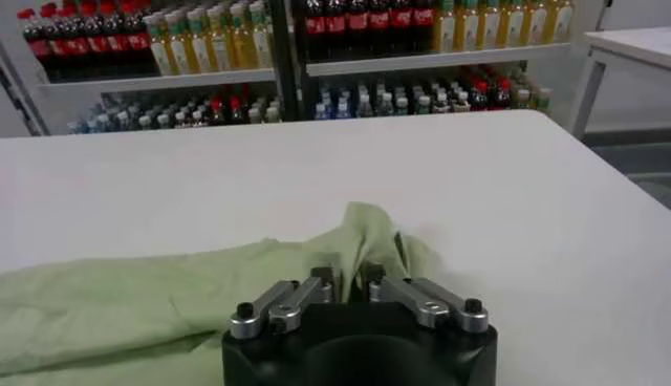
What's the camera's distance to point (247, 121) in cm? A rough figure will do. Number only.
131
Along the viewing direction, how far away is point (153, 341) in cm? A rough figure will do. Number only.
24
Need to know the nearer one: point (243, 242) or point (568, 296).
point (568, 296)
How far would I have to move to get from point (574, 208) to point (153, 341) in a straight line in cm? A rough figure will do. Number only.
37
